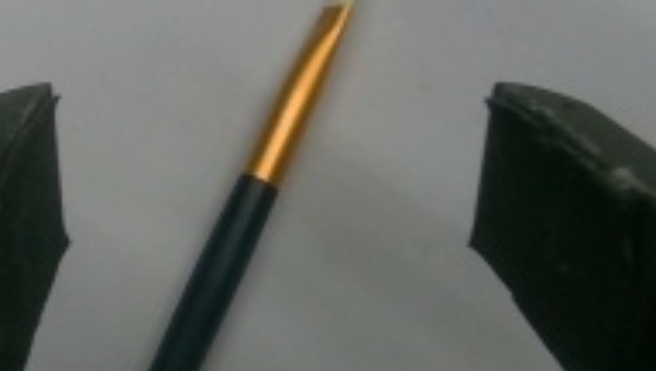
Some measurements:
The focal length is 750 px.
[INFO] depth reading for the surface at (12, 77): 0.129 meters.
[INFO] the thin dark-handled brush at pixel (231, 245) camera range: 0.128 meters.
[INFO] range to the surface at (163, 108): 0.132 meters.
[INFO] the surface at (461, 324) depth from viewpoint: 0.135 meters.
